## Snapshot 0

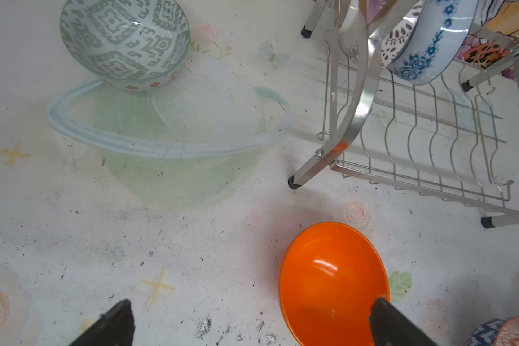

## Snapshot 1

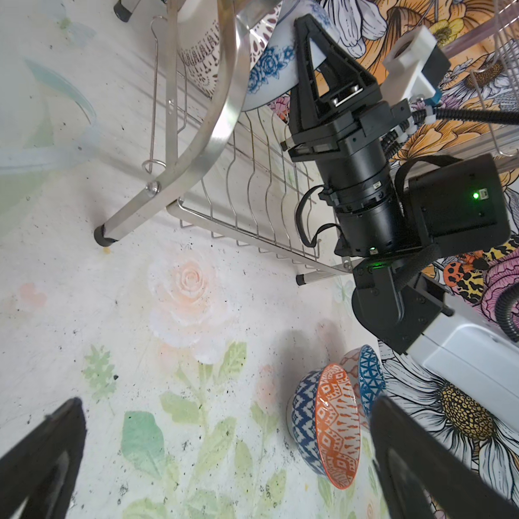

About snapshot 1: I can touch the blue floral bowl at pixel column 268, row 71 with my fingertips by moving 37 mm right, 104 mm up and 229 mm forward.
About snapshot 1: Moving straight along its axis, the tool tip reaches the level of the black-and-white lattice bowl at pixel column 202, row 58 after 223 mm.
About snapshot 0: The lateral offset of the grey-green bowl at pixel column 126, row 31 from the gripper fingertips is 145 mm left.
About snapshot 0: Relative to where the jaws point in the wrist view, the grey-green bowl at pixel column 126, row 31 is 102 mm up.
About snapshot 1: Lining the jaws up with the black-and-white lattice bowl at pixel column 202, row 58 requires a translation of 19 mm left and 112 mm up.
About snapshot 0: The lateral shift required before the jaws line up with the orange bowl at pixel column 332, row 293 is 89 mm right.
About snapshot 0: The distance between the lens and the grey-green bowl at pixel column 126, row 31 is 284 mm.
